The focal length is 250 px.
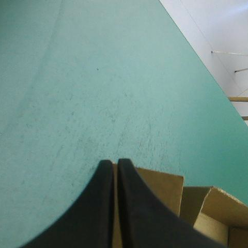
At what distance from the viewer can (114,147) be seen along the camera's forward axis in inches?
14.99

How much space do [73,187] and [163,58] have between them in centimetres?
31.3

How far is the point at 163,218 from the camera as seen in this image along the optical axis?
73 millimetres

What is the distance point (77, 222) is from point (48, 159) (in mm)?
244

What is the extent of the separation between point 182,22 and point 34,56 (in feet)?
6.358

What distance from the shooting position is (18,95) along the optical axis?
284 millimetres

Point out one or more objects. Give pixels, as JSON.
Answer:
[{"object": "box", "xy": [207, 212]}]

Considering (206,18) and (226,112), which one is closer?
(226,112)

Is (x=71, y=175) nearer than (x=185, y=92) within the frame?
Yes

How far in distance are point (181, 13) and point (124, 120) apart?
1.878 meters

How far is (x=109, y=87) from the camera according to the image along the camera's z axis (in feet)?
1.277

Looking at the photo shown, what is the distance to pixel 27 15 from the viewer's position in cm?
30.3

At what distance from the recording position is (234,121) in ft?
2.361

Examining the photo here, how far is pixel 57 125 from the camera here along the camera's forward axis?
0.315 metres

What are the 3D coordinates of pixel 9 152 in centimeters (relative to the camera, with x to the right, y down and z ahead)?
(-12.2, 3.0, 27.0)

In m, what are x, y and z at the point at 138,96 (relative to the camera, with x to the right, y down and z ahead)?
(0.025, -0.047, 0.438)

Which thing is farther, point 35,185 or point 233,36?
point 233,36

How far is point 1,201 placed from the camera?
0.260m
